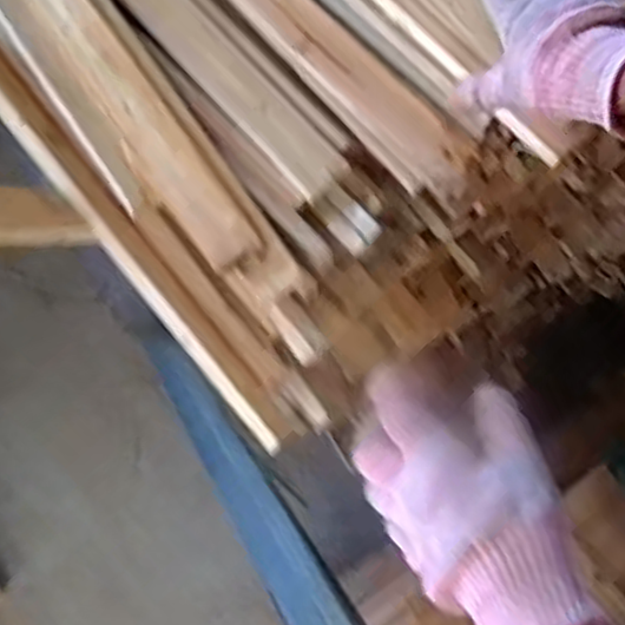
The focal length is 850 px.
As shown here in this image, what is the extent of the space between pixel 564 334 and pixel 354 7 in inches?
54.98

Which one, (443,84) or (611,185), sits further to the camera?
(611,185)

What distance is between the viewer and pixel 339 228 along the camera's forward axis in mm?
686

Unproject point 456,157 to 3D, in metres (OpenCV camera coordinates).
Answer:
(0.112, -0.120, 0.644)

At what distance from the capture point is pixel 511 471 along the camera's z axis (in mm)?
442

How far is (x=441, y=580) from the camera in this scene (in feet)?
1.50

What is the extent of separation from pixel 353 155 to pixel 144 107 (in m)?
0.17

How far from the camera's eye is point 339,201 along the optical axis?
68.8 cm

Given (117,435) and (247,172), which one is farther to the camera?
(117,435)

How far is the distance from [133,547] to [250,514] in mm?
1534

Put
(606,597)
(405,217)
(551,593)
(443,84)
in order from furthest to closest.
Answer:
(606,597) > (405,217) > (443,84) > (551,593)

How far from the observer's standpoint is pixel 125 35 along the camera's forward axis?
2.306 ft

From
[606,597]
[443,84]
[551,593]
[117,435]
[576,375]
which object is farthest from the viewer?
[117,435]

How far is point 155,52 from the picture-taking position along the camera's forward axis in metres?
0.71

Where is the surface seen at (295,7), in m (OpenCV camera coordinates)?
(-0.014, -0.251, 0.685)

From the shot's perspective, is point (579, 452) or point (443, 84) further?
point (579, 452)

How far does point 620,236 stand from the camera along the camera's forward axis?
49.56 inches

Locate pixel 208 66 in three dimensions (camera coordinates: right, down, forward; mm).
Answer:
(-87, -205, 699)

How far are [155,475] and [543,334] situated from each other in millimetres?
1116

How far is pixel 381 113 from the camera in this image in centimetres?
66.3

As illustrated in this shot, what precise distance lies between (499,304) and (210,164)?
0.80 m

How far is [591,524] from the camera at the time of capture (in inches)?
46.38

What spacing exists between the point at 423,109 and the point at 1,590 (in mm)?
2066
